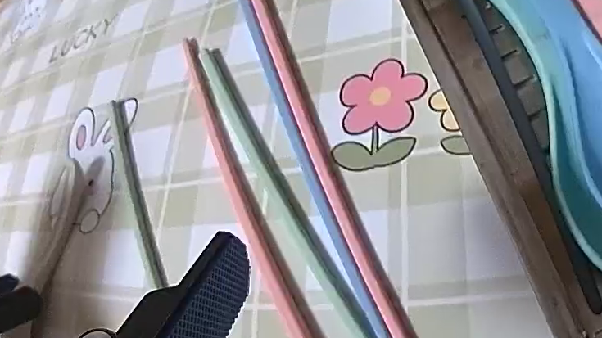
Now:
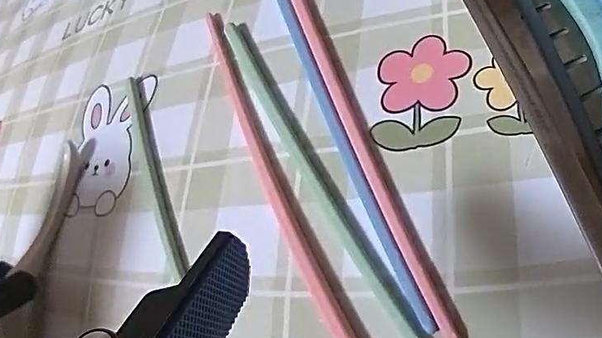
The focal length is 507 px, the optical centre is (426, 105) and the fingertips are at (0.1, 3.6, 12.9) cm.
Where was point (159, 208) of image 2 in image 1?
[139, 225]
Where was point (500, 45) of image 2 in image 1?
[444, 70]
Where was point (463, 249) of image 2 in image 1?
[416, 264]
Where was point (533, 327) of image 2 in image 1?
out of view
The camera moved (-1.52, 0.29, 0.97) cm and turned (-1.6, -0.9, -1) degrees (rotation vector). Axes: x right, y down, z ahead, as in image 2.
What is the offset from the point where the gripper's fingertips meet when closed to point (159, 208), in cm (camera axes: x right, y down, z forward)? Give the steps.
Same point in image 1: (139, 225)
Lens distortion: too large to triangulate
Estimated depth: about 22.7 cm
Right of the camera: about -13.5 cm
Down from the camera: about 5.2 cm
Offset = (right, down, depth) - fingertips = (-13.5, 5.2, 22.7) - (0.1, 3.6, 12.9) = (-13.6, 1.6, 9.8) cm
Between the fingers? no
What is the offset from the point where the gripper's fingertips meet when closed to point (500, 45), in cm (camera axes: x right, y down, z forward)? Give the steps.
Same point in image 1: (444, 70)
Lens distortion: small
With the camera's turn undone = (444, 70) rotated by (1.6, 0.9, 1) degrees = (453, 56)
Disparity in x = 453 - 500 = -47 px
Pixels from centre = 453 - 426 = 27 px
Depth = (focal length * move right - pixels from centre * move ahead) / disparity = (507 * (-1.52) - 27 * 0.97) / (-47) = (-770.64 - 26.19) / (-47) = -796.83 / (-47) = 17.0 cm
Right of the camera = (x - centre x) * depth / focal length = (500 - 426) * 17.0 / 507 = 2.5 cm
Down from the camera = (y - centre y) * depth / focal length = (45 - 105) * 17.0 / 507 = -2.0 cm
Offset = (right, down, depth) - fingertips = (2.5, -2.0, 17.0) - (0.1, 3.6, 12.9) = (2.4, -5.6, 4.1) cm
Between the fingers? no
